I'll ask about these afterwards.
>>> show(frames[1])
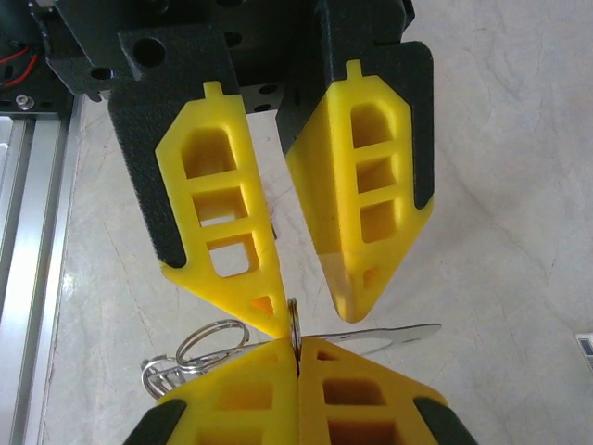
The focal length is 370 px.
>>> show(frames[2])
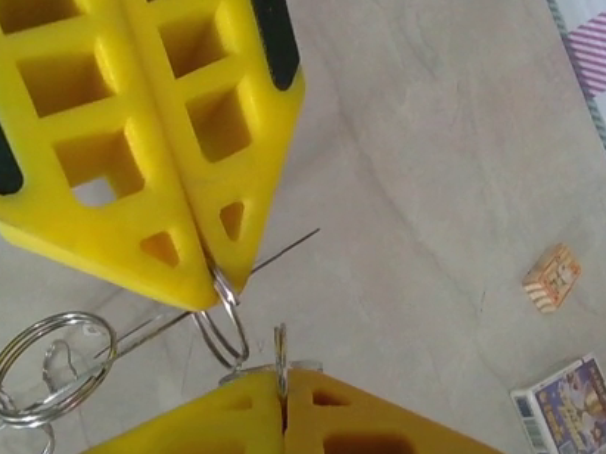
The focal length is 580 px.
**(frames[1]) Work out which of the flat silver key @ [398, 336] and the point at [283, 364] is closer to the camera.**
It looks like the point at [283, 364] is nearer.

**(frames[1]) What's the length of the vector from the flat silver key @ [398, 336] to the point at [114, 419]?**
That's roughly 9.2 inches.

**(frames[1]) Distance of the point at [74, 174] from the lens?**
Around 12.7 inches.

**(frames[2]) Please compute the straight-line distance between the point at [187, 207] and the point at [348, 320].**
About 11.3 inches, straight-line.

